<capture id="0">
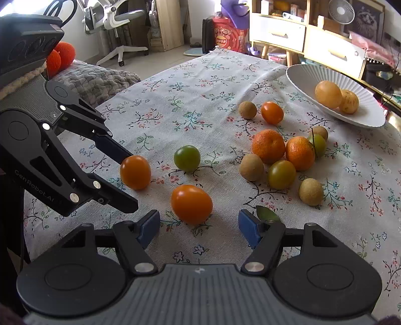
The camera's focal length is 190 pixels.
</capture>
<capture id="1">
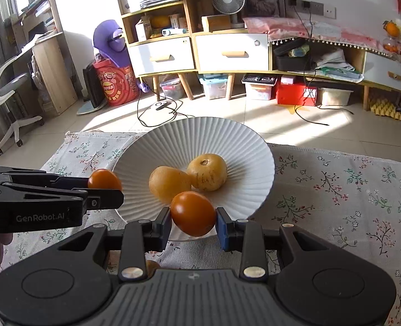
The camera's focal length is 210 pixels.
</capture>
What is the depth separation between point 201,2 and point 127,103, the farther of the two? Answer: Looks like 17.8 inches.
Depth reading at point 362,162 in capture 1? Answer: Somewhere near 10.4 inches.
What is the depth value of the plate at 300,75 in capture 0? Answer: Close to 11.4 inches.
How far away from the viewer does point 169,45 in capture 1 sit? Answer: 37.3 inches, roughly.
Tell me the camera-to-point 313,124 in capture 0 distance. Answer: That's 9.3 inches.
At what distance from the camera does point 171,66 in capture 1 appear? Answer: The depth is 40.7 inches.
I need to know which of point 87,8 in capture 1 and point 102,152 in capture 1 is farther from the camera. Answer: Point 87,8 in capture 1, by depth.
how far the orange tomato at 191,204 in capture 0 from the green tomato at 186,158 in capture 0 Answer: I'd say 2.2 inches.
